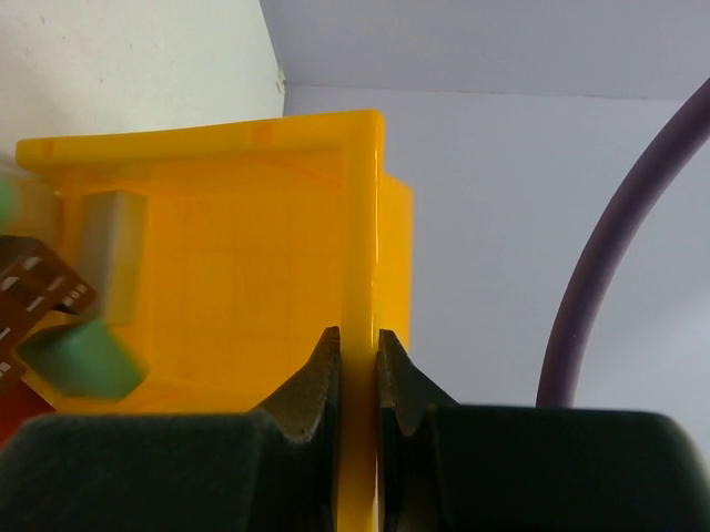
camera depth of the spot at pixel (667,31) = 58 cm.
d_depth(the spot at pixel (582,144), the spot at pixel (168,60)) = 39 cm.
the spot at pixel (510,385) / the spot at pixel (97,132) distance = 59 cm.
the spot at pixel (571,198) range from camera = 67 cm.
depth of the spot at pixel (432,326) = 64 cm.
the spot at pixel (97,132) depth estimate = 22 cm.
d(the spot at pixel (571,198), the spot at pixel (168,60)) = 59 cm.
